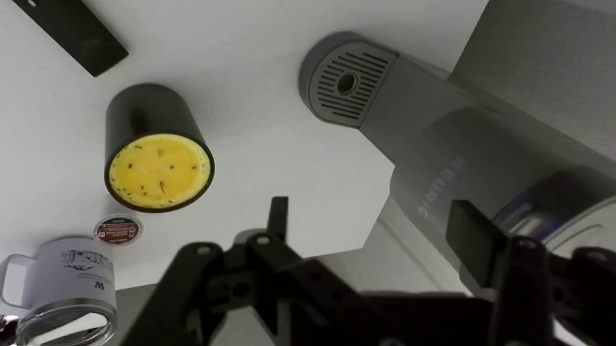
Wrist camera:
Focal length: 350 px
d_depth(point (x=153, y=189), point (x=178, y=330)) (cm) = 24
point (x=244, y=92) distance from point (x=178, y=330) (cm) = 36
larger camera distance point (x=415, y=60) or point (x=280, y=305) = point (x=415, y=60)
